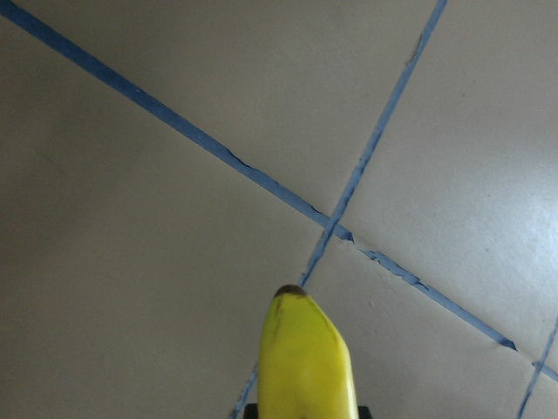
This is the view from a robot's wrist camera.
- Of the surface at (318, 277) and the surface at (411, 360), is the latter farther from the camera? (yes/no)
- Yes
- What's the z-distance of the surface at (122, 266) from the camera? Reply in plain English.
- The distance from the camera to the surface at (122, 266) comes out to 278 millimetres.
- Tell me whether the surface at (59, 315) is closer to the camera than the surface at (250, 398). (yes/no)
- Yes
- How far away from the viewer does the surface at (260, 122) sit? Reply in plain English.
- The surface at (260, 122) appears at a camera distance of 311 millimetres.
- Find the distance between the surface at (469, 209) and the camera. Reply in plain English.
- The distance from the camera to the surface at (469, 209) comes out to 433 millimetres.
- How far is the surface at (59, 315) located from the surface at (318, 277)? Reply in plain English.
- The segment joining the surface at (59, 315) and the surface at (318, 277) has a length of 199 millimetres.
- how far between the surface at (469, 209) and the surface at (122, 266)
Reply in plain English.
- The distance of the surface at (469, 209) from the surface at (122, 266) is about 350 millimetres.
